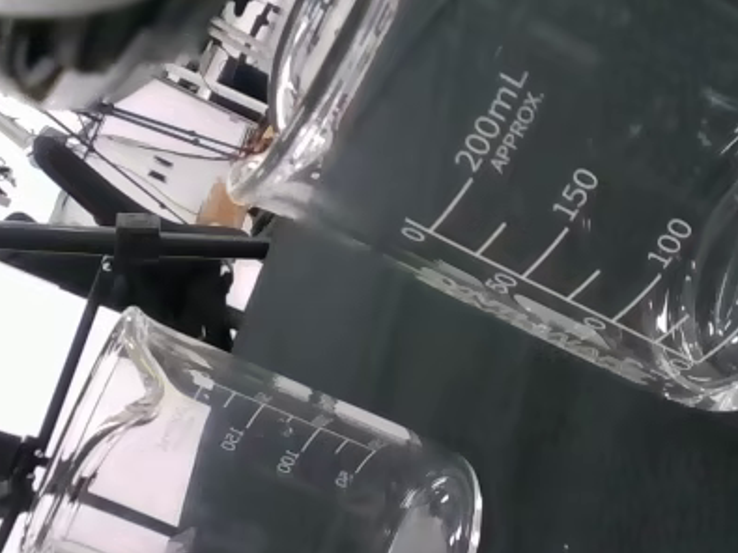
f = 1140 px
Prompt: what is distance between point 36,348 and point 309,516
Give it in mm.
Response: roughly 2160 millimeters

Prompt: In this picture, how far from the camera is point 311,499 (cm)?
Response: roughly 28.2 centimeters

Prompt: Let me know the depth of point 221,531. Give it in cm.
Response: roughly 26.7 centimeters

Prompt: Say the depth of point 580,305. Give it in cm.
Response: roughly 18.2 centimeters

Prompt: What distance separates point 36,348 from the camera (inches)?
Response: roughly 91.9 inches

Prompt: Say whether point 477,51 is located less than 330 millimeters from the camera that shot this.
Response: yep

